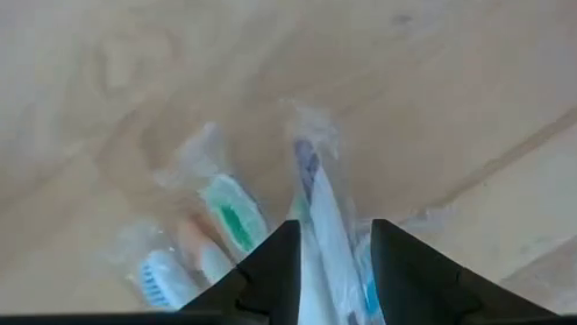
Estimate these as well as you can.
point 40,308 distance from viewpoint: 17 cm.
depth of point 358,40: 13 cm.
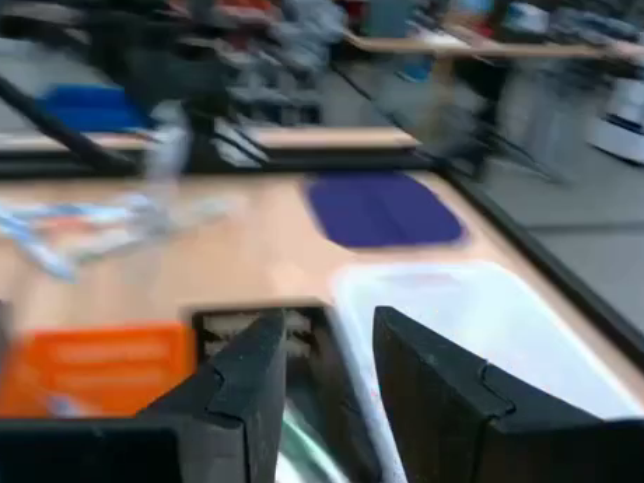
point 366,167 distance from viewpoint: 69 cm.
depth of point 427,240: 55 cm.
